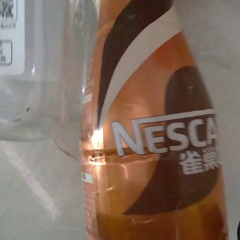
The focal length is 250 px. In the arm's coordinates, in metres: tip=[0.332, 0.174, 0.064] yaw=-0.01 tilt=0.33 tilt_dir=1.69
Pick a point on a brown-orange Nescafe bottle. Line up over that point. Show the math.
Brown-orange Nescafe bottle: pixel (153, 169)
Going straight down, the gripper lands at: (116, 225)
Offset right in the image ≈ 0.013 m
Offset up in the image ≈ 0.024 m
Image right, in the arm's axes = (cos(yaw), sin(yaw)) = (cos(-0.01), sin(-0.01)) = (1.000, -0.010)
Image up, in the arm's axes = (-sin(yaw), cos(yaw)) = (0.010, 1.000)
Move = offset right · image right + offset up · image up = 0.013 · (1.000, -0.010) + 0.024 · (0.010, 1.000) = (0.013, 0.024) m
Target = tip + move = (0.332, 0.174) + (0.013, 0.024) = (0.345, 0.198) m
Length of the move = √(0.013² + 0.024²) = 0.027 m
Lined up before the move (within 0.02 m)? 0.027 ≥ 0.02, so no
